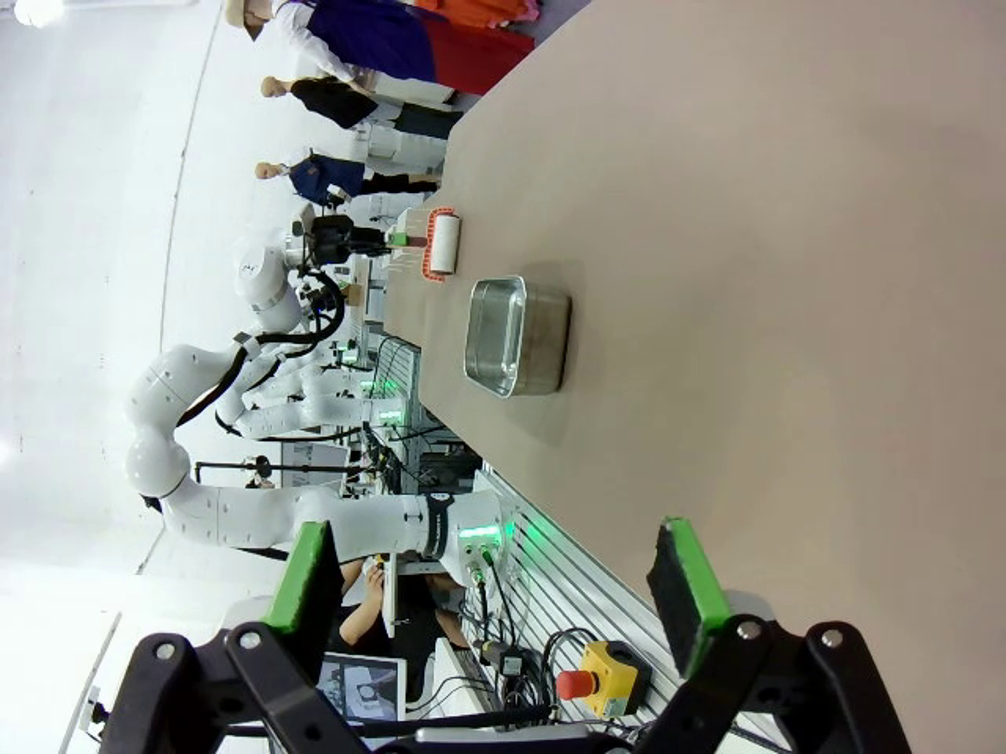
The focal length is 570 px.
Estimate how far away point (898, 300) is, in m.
0.240
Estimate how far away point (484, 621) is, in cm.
107.3
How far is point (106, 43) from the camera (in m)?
2.987
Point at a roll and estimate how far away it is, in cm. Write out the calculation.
Position in the image: (448, 223)
Edges: (441, 273), (448, 213)
Size in pixels = sqrt((448 - 441)**2 + (273 - 213)**2) = 60 px
Actual size ~ 10.9 cm
Depth = focal length * actual size / size in pixels = 570 * 10.9 / 60 = 103.5 cm
